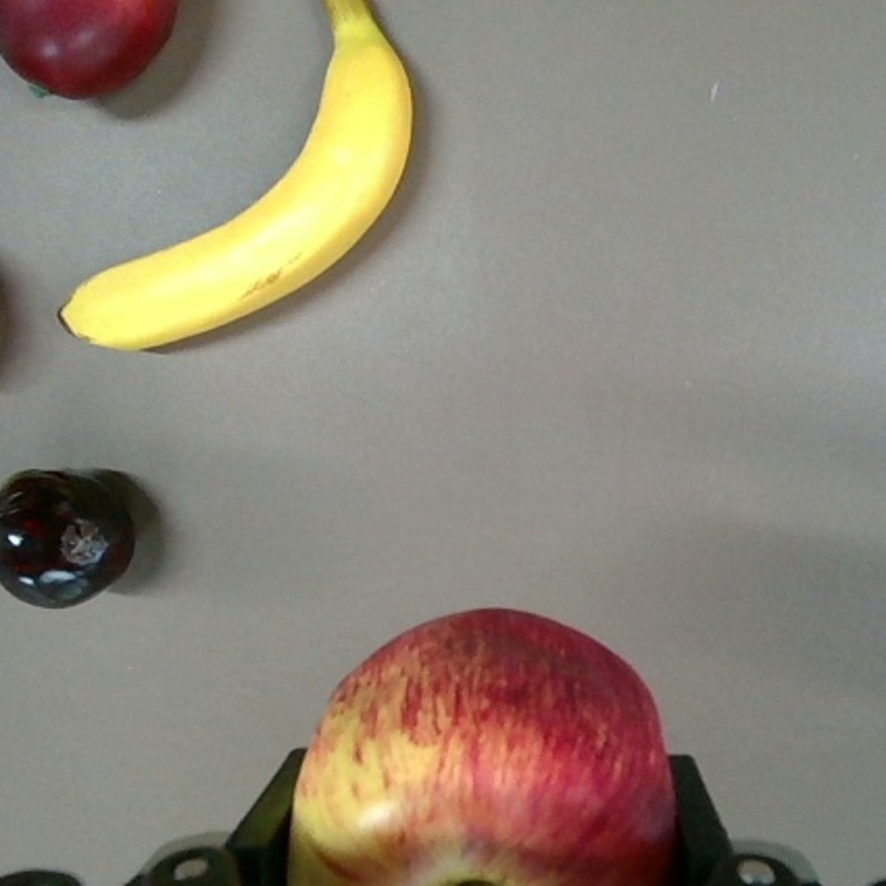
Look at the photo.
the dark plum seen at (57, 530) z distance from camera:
345 millimeters
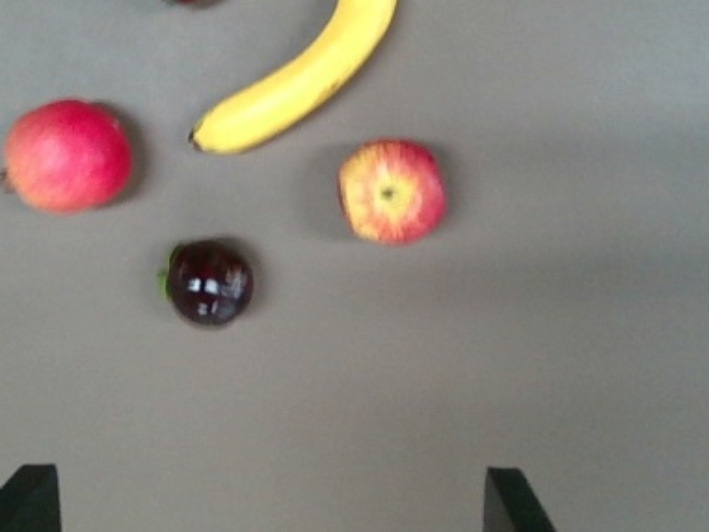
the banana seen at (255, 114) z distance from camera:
473 millimeters
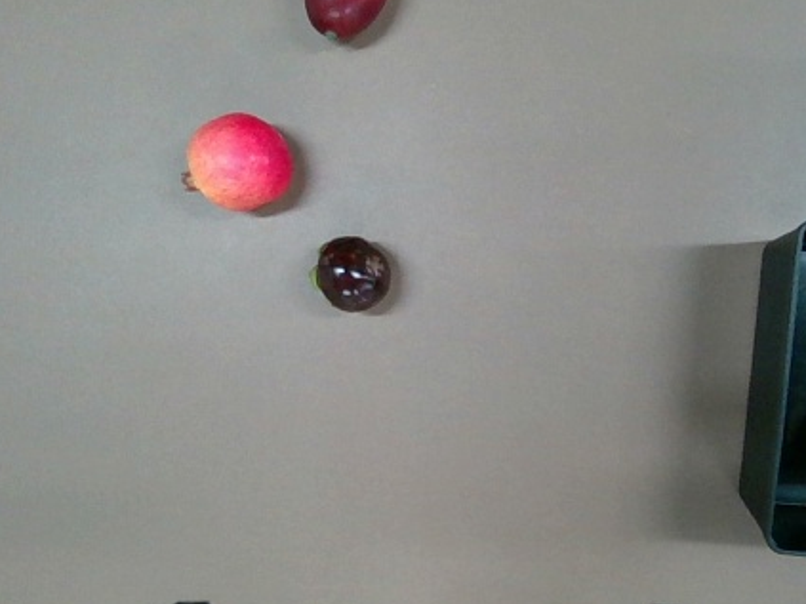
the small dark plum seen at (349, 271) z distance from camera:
578 millimeters
